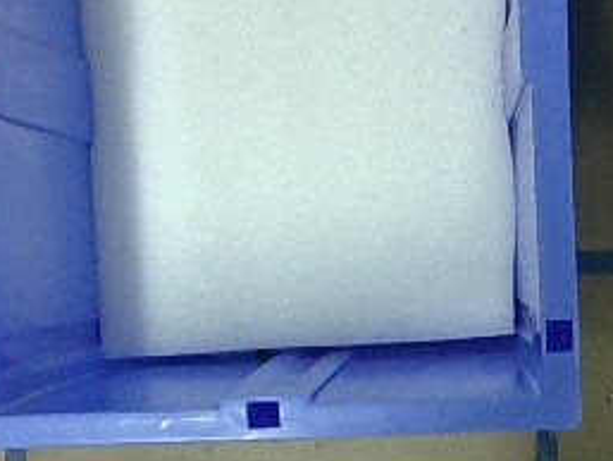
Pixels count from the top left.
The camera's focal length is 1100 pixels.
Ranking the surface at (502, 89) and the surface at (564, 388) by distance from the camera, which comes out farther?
The surface at (502, 89).

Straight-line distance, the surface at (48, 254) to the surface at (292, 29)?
0.130 meters.

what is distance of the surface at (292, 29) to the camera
0.449 meters.

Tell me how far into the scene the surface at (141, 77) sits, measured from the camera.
0.456 meters.

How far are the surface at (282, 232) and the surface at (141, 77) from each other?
0.083 meters.

